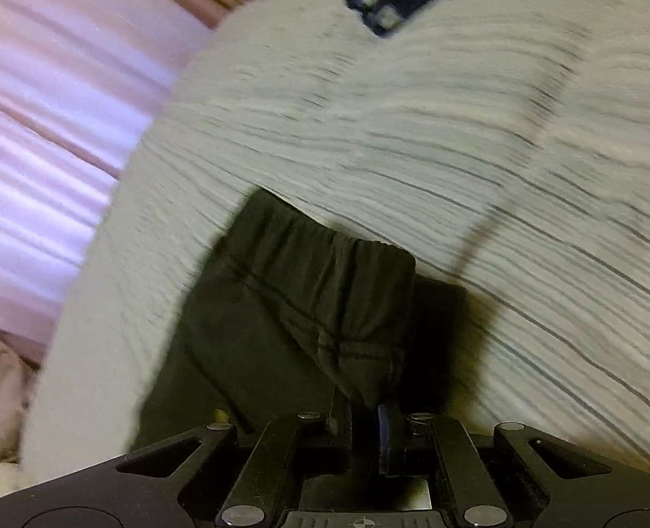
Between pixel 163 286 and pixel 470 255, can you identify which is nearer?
pixel 470 255

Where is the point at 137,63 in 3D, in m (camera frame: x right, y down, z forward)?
(-0.881, -0.932, 1.612)

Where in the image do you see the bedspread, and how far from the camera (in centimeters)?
(586, 191), 17.1 centimeters

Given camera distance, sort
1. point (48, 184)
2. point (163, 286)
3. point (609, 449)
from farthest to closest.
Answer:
point (48, 184) > point (163, 286) > point (609, 449)

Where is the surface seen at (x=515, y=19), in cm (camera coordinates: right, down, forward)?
(13.3, -18.6, 24.3)

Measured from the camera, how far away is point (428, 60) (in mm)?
297

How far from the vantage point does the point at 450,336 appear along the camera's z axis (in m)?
0.192

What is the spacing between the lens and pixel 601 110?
0.581 ft

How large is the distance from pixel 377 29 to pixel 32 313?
204.7 cm

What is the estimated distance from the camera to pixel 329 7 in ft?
1.819

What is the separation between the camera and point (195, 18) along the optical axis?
5.429 ft

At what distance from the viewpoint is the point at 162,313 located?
507 mm

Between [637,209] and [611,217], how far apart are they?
1.3 centimetres

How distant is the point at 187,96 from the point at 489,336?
104.8 centimetres

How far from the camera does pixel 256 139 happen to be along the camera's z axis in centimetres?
50.4

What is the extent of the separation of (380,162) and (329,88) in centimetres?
17.8

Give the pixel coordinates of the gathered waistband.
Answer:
(321, 246)

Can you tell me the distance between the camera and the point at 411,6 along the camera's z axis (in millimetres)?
343

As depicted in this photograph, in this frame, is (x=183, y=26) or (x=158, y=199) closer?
(x=158, y=199)
